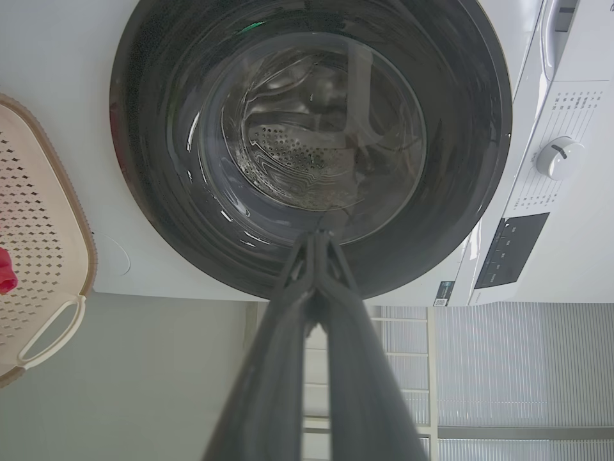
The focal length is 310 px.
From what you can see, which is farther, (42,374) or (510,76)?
(42,374)

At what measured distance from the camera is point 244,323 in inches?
65.96

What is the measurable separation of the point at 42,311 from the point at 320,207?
0.425m

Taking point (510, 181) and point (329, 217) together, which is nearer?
point (510, 181)

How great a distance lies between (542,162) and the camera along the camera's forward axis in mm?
408

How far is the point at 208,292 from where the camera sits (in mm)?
616

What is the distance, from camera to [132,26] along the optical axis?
0.334 meters

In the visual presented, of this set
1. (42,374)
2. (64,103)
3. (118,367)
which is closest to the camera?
(64,103)

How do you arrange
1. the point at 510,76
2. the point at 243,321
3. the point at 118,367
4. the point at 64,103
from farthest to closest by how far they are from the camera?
the point at 243,321, the point at 118,367, the point at 64,103, the point at 510,76

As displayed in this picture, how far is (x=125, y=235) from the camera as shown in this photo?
55.4cm

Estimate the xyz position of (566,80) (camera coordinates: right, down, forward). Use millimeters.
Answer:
(313, -181, 351)

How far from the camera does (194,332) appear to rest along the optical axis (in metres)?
1.159

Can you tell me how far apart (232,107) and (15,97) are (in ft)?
0.969

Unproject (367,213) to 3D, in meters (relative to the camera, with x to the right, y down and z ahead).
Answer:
(0.095, -0.027, 0.491)

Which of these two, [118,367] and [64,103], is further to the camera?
[118,367]

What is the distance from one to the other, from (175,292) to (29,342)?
0.790 feet

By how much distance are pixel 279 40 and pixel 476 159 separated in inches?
11.07

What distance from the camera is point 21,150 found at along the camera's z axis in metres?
0.407

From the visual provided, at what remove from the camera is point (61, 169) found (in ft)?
1.412

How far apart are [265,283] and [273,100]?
28.2 centimetres

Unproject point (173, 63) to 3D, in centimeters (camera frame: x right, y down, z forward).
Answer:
(-15.3, -19.2, 36.0)

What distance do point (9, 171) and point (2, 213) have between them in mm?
76

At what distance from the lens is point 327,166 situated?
1.589ft
